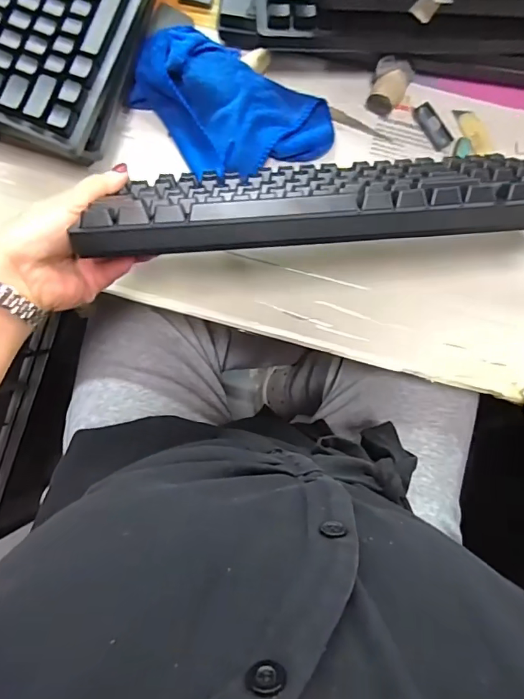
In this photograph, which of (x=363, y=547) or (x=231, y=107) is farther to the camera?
(x=231, y=107)

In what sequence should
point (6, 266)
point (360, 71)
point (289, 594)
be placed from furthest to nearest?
point (360, 71) → point (6, 266) → point (289, 594)

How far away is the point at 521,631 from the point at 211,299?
36.0 centimetres

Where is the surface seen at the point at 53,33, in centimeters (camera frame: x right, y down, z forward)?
(-17.3, -26.1, 37.6)

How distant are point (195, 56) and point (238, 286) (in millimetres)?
219

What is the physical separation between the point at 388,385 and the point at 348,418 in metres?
0.060

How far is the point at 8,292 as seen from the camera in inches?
12.03

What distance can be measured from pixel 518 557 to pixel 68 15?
2.623 ft

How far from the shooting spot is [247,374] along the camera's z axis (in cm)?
116.4

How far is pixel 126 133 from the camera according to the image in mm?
469

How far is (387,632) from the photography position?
0.170 metres

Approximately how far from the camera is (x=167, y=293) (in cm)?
44.6

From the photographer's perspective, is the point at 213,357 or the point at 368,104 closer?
the point at 368,104

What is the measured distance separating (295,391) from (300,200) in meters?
0.503

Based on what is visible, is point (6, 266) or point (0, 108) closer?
point (6, 266)

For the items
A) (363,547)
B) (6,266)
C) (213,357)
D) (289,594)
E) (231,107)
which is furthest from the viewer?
(213,357)

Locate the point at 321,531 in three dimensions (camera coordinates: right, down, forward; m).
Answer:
(0.027, 0.083, 0.207)

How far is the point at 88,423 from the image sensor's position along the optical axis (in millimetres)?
515

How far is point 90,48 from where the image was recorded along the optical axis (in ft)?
1.248

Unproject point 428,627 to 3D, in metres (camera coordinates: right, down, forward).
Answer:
(0.065, 0.108, 0.177)

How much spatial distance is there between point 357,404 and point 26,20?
480 mm

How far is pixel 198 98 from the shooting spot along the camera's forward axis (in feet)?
1.430

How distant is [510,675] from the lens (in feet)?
0.539
